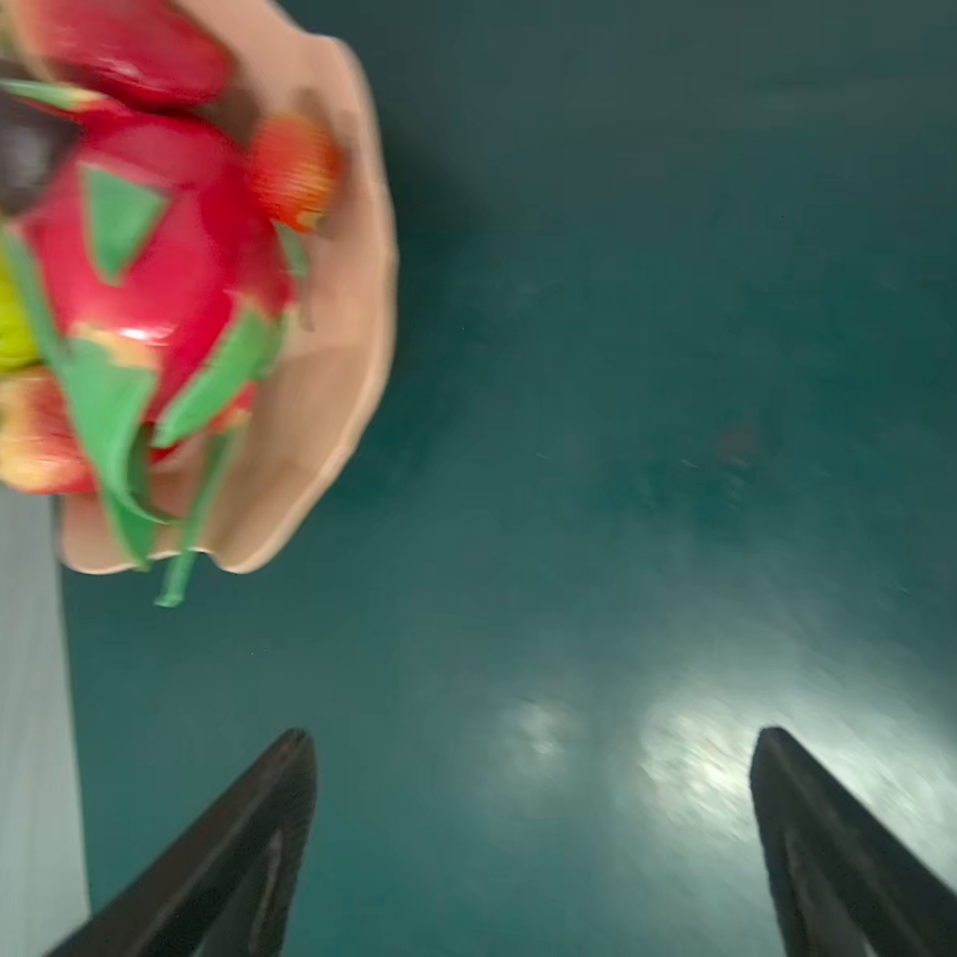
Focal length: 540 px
Starting from the middle of the photo, should the arm slide left or right to avoid the small strawberry located at x=297, y=154?

right

Which way should the camera turn, right or left, for the small strawberry located at x=297, y=154 to still be visible after whatever is at the centre of the current view has left the frame?

left

